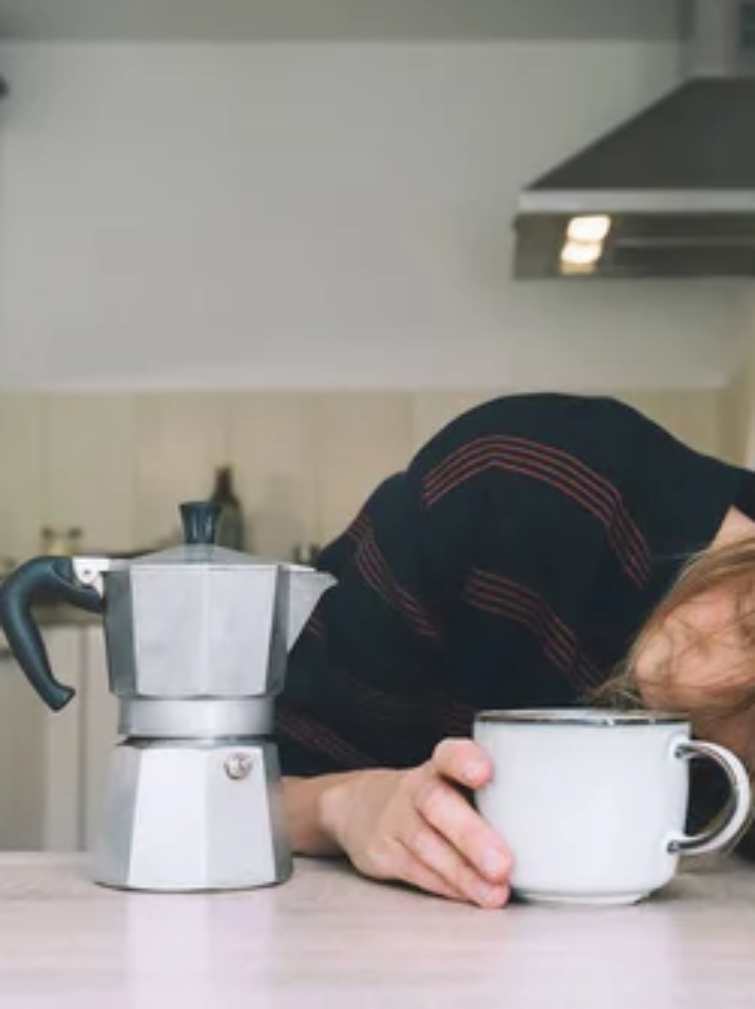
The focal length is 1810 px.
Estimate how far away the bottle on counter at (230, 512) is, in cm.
371.7
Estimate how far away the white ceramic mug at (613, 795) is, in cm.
78.9
